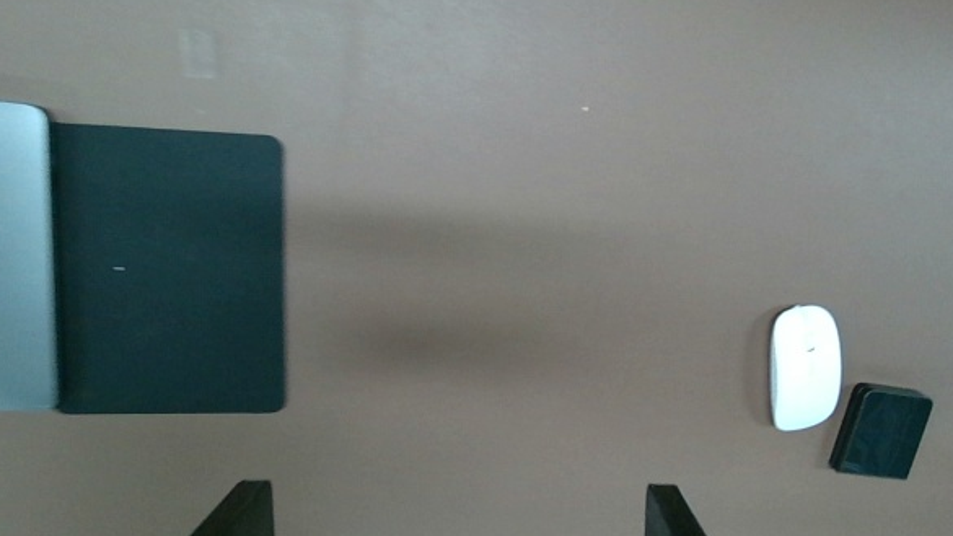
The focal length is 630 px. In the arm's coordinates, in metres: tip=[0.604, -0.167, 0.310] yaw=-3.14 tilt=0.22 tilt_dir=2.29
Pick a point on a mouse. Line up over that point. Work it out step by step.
Mouse: at (803, 365)
Where the gripper would land: (422, 237)
Offset right in the picture ≈ 0.308 m
Offset up in the picture ≈ -0.120 m
Picture right, in the arm's axes = (cos(yaw), sin(yaw)) = (cos(-3.14), sin(-3.14)) = (-1.000, -0.002)
Picture up, in the arm's axes = (-sin(yaw), cos(yaw)) = (0.002, -1.000)
Move = offset right * picture right + offset up * picture up = 0.308 * (-1.000, -0.002) + (-0.120) * (0.002, -1.000) = (-0.308, 0.119) m
New position = tip + move = (0.604, -0.167) + (-0.308, 0.119) = (0.296, -0.048) m
Length of the move = sqrt((-0.308)^2 + 0.119^2) = 0.330 m
Lined up to begin with (within 0.02 m)? 0.330 >= 0.02, so no
